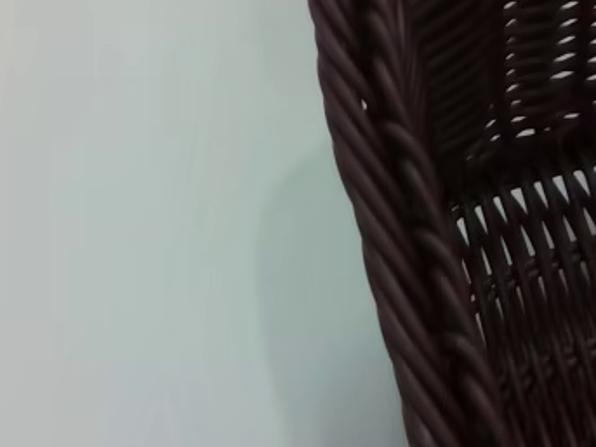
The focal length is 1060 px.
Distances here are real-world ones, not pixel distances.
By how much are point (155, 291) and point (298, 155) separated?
0.082m

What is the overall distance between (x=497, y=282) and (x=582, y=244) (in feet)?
0.120

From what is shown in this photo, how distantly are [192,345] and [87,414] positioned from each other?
45 mm

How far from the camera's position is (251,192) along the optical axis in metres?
0.421

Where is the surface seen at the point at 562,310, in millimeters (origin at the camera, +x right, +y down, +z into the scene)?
(98, 32, 399)

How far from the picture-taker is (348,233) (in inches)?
16.56

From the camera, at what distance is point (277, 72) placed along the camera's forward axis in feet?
1.465

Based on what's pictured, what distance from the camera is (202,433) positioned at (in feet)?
1.240

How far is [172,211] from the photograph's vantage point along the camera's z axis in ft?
1.358

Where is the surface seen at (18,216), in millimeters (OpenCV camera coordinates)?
(-108, -3, 407)

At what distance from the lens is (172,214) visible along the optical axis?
41.3 centimetres

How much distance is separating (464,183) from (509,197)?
1.8cm

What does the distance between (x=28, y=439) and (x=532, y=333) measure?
0.186 m

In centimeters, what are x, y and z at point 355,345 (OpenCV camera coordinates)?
(2.2, 4.6, 40.1)

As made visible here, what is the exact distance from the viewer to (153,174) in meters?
0.420

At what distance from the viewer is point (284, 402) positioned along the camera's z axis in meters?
0.387

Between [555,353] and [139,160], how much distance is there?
17.6cm

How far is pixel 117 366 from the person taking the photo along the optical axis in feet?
1.264
